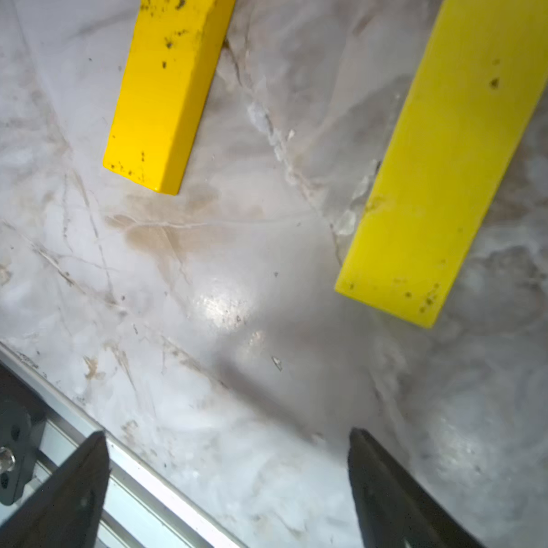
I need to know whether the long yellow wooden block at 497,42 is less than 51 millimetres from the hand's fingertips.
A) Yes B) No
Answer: B
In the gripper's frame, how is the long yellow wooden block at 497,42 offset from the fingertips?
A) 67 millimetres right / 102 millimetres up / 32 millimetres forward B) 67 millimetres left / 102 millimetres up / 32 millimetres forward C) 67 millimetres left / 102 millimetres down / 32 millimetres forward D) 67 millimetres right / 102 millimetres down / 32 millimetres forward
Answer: A
